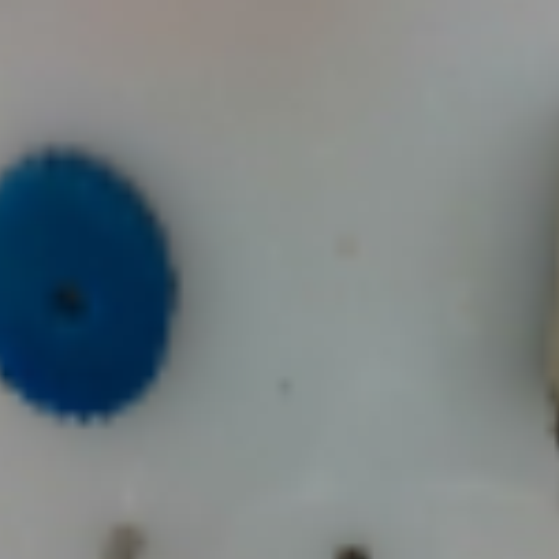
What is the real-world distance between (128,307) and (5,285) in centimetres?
4.7

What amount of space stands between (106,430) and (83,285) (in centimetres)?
6.6

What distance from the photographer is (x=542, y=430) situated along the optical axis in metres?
0.300

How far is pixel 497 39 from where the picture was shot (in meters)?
0.247

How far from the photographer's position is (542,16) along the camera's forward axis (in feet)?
0.798

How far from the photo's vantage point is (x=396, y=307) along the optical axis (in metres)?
0.286

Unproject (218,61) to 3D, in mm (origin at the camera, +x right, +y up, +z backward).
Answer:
(-20, 69, -265)

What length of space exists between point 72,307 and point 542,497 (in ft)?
0.621

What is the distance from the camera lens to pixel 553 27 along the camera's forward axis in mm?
244

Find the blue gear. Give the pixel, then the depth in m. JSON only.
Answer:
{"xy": [72, 285], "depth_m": 0.298}

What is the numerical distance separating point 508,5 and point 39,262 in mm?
181

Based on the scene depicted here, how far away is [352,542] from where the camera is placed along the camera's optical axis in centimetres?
32.7

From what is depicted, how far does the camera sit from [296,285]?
287mm

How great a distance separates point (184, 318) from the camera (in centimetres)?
30.3

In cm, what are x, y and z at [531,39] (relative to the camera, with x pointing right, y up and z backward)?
(7.7, 7.4, -24.6)
